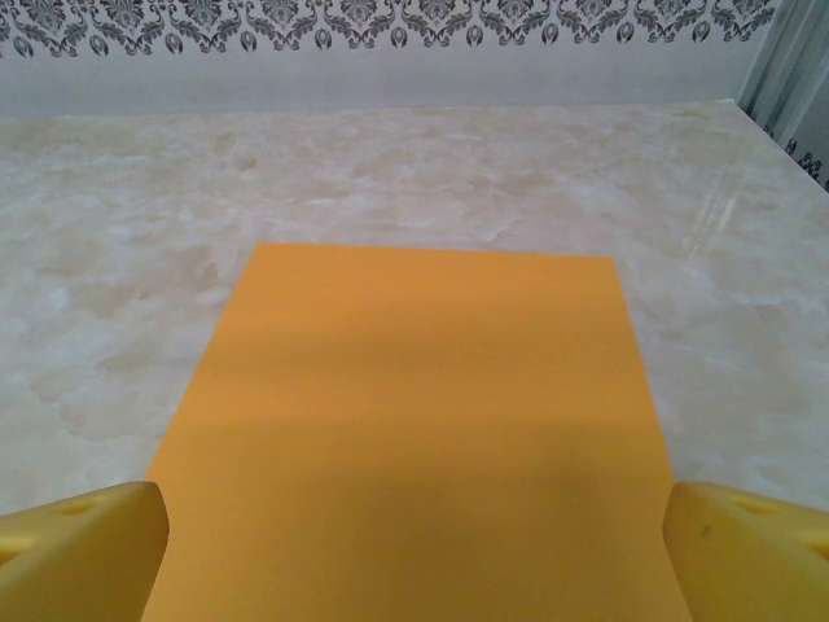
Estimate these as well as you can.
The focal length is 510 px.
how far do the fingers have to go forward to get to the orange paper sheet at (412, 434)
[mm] 91 millimetres
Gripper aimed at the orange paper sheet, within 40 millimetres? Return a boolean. false
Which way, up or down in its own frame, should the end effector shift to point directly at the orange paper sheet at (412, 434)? down
